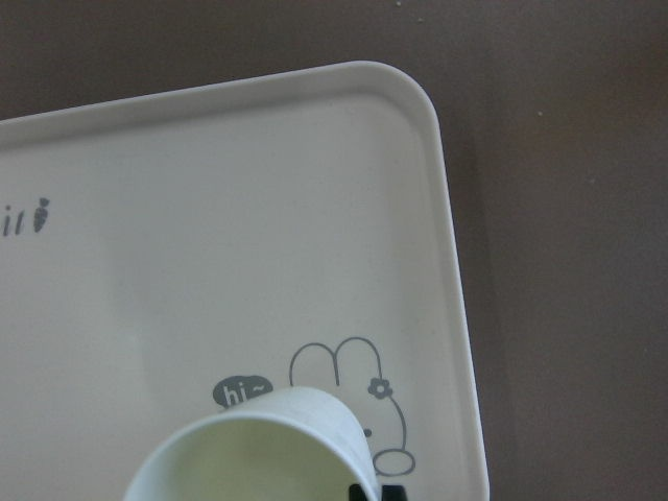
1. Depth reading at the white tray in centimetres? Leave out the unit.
23.1
